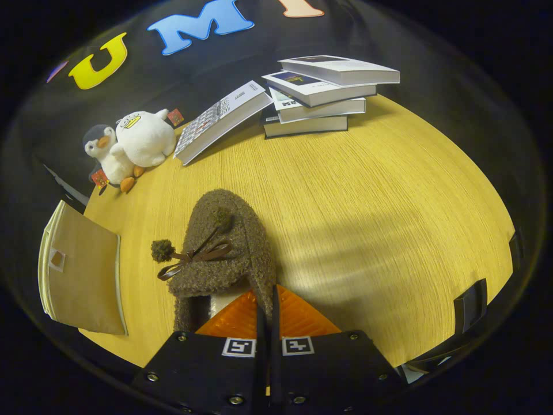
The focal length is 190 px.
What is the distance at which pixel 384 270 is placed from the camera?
0.172 metres

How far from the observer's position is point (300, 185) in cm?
26.7

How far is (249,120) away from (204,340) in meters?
0.457

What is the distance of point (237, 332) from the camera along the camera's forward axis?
0.259 feet

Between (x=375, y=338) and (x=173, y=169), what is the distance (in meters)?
0.493

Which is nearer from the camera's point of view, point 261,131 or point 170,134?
point 261,131

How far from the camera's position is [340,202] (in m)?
0.234

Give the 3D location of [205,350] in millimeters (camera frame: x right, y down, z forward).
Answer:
(-30, 71, 55)

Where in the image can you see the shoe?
[223,248]

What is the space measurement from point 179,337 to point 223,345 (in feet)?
0.077

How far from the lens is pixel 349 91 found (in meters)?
0.237

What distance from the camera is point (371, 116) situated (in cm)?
31.5

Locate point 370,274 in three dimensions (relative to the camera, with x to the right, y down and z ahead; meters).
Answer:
(0.103, 0.081, 0.174)

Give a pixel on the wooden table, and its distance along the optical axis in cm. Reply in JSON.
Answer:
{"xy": [383, 190], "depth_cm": 22.7}

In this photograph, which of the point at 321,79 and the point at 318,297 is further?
the point at 321,79

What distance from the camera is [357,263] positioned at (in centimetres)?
18.5

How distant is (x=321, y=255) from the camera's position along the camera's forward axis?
203 millimetres

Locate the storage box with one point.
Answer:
(80, 277)

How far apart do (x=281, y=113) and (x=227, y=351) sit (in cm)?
34.2

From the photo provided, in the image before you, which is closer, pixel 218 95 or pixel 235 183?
pixel 235 183
